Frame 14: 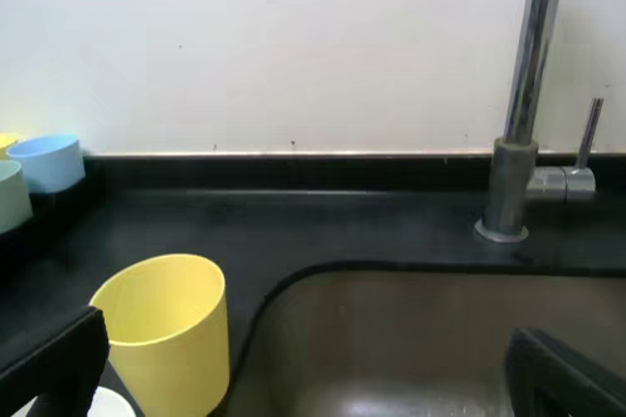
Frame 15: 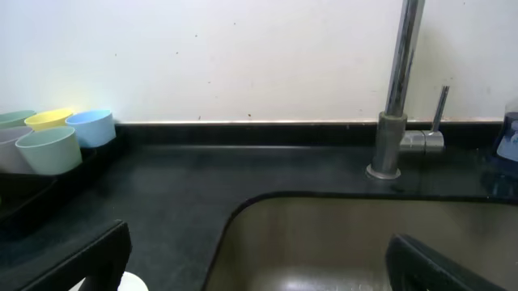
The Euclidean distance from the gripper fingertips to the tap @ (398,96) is thirty-three centimetres.
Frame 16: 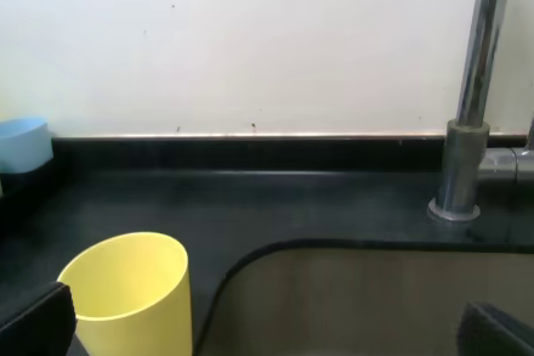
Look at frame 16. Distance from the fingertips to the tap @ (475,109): thirty-three centimetres.
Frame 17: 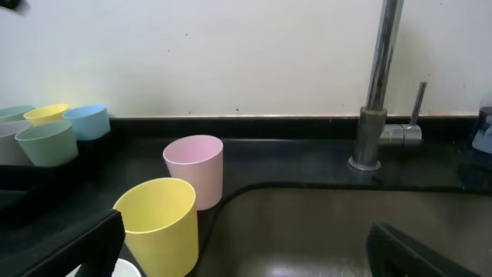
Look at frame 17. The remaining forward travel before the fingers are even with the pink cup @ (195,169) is eighteen centimetres.
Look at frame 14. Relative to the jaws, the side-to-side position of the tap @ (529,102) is eighteen centimetres to the right.
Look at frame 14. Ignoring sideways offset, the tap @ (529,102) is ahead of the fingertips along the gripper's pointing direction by twenty-seven centimetres.
